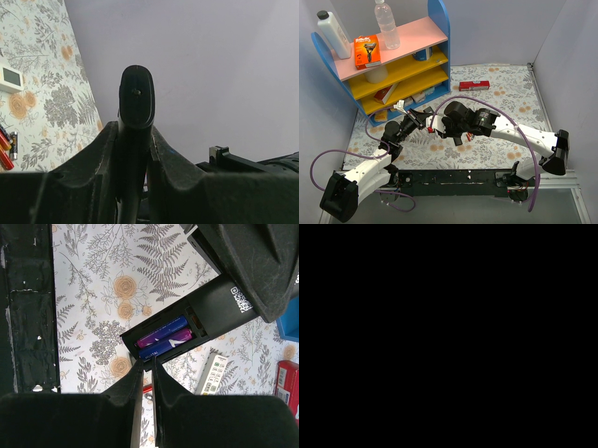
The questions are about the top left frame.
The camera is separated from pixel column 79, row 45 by eighty centimetres.
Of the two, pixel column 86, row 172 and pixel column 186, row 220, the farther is pixel column 86, row 172.
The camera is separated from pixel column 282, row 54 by seventy-four centimetres.
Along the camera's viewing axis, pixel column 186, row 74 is seventy-eight centimetres out.
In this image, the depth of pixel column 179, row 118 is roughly eighty centimetres.
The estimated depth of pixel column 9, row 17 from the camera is forty-four centimetres.
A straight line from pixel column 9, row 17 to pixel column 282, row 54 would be seventy-one centimetres long.
